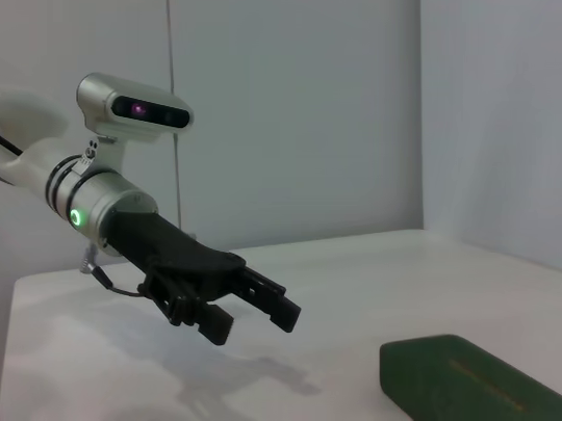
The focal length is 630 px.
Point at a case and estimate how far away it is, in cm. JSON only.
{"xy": [468, 384], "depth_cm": 38.7}
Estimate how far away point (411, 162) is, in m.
0.999
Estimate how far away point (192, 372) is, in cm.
50.1
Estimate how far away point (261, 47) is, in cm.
87.0
